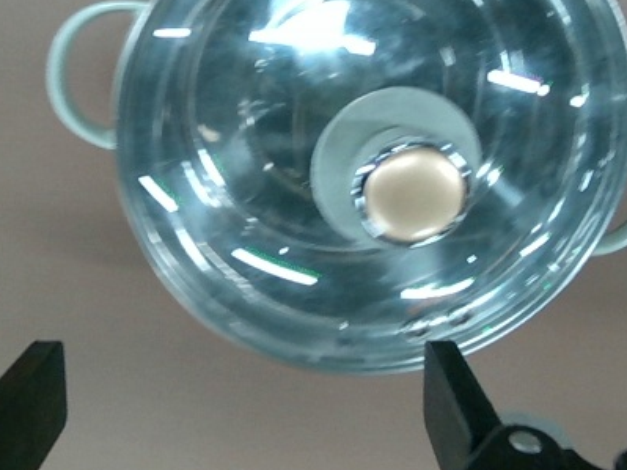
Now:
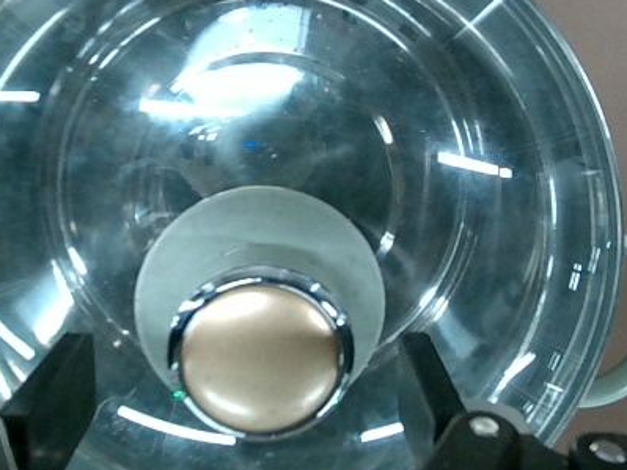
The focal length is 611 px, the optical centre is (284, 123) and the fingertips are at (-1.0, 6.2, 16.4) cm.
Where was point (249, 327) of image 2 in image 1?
[412, 173]
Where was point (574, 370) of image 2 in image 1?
[595, 221]
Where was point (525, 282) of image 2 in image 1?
[559, 161]
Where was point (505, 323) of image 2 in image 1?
[545, 192]
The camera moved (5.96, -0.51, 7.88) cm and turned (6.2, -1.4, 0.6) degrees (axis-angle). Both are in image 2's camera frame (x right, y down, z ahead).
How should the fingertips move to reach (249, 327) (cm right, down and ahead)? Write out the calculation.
Match in image 1: (412, 173)
Lens distortion: small
Without the rotation = (412, 173) rotated by (-6.2, 1.4, -0.6) degrees = (431, 239)
Shift in x = 431 − 249 = 182 px
Pixels from centre = 431 − 284 = 147 px
Depth = (focal length × move right − pixels from centre × move ahead) / shift = (611 × 5.96 − 147 × 7.88) / 182 = (3641.56 − 1158.36) / 182 = 2483.2 / 182 = 13.6 cm
Right of the camera = (x − centre x) × depth / focal length = (249 − 284) × 13.6 / 611 = -0.8 cm
Down from the camera = (y − centre y) × depth / focal length = (327 − 123) × 13.6 / 611 = 4.5 cm
From the fingertips = (right, down, depth) − fingertips = (-0.8, 4.5, 13.6) − (-1.0, 6.2, 16.4) = (0.2, -1.7, -2.8) cm
If I closed now, would that point be between the fingertips? no
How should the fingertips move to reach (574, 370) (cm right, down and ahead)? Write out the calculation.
Match in image 1: (595, 221)
Lens distortion: small
Without the rotation = (595, 221) rotated by (-6.2, 1.4, -0.6) degrees = (623, 289)
Shift in y = 289 − 370 = -81 px
Pixels from centre = 289 − 123 = 166 px
Depth = (focal length × move down − pixels from centre × move ahead) / shift = (611 × (-0.51) − 166 × 7.88) / (-81) = (-311.61 − 1308.08) / (-81) = -1619.69 / (-81) = 20.0 cm
Right of the camera ≈ 9.6 cm
Down from the camera ≈ 8.2 cm
From the fingertips = (right, down, depth) − fingertips = (9.6, 8.2, 20.0) − (-1.0, 6.2, 16.4) = (10.6, 2.0, 3.6) cm
If I closed now, would that point be between the fingertips? no
